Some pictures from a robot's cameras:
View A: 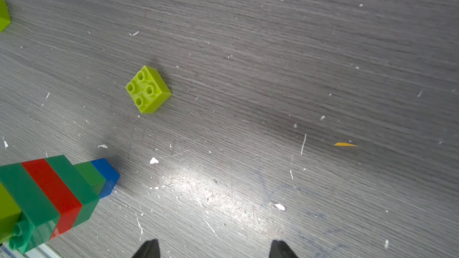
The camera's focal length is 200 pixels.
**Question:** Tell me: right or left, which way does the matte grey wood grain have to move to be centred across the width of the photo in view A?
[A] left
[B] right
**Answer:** A

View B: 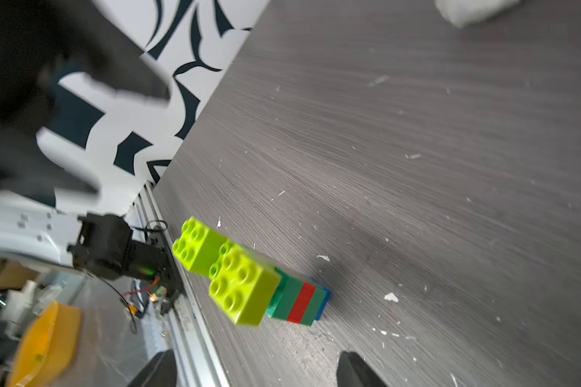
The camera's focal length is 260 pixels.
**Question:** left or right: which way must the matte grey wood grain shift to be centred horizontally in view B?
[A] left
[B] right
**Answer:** A

